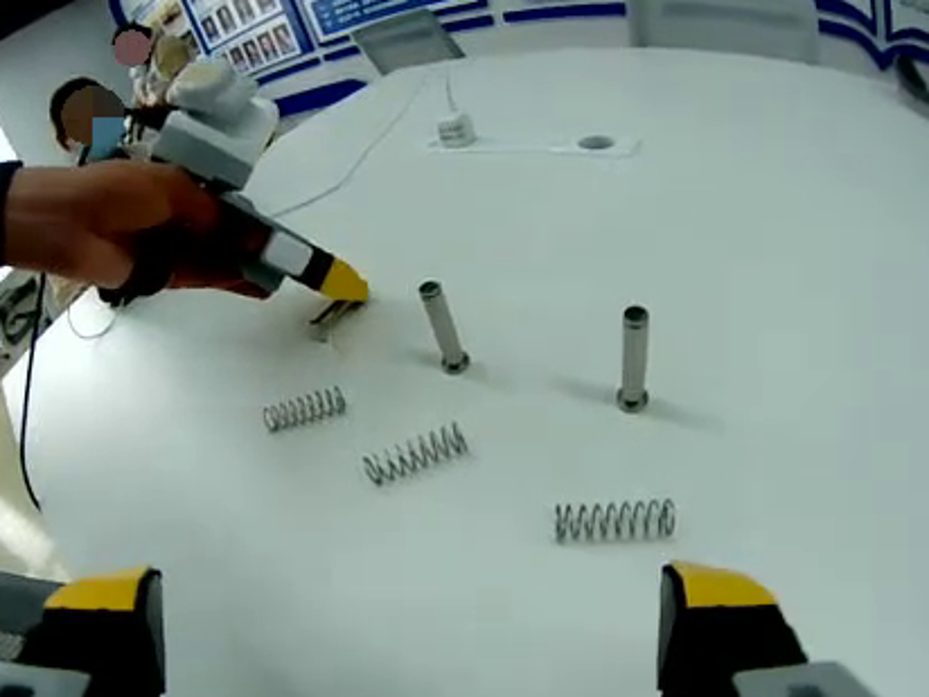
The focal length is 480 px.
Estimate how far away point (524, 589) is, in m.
0.17
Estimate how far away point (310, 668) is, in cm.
17.1
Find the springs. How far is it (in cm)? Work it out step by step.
Pixel: (416, 452)
Edges: (366, 475), (462, 437)
Size in pixels = sqrt((462 - 366)^2 + (475 - 437)^2) = 103 px
Real size: about 5.3 cm
Distance = focal length * real size / size in pixels = 480 * 5.3 / 103 = 24.7 cm
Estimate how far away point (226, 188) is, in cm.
25.4
